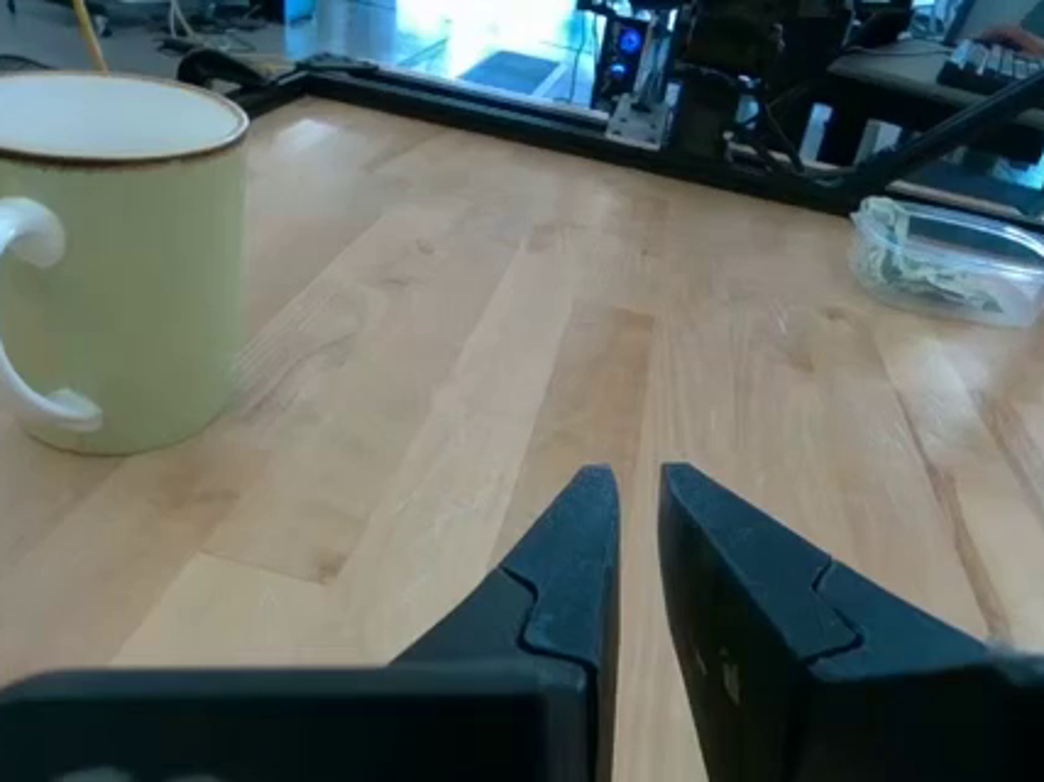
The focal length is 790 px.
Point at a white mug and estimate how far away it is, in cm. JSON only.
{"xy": [101, 257], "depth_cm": 25.3}
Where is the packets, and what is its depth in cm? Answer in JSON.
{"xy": [920, 267], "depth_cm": 56.3}
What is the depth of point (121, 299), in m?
0.27
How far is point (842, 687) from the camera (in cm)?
5.4
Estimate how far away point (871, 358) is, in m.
0.49
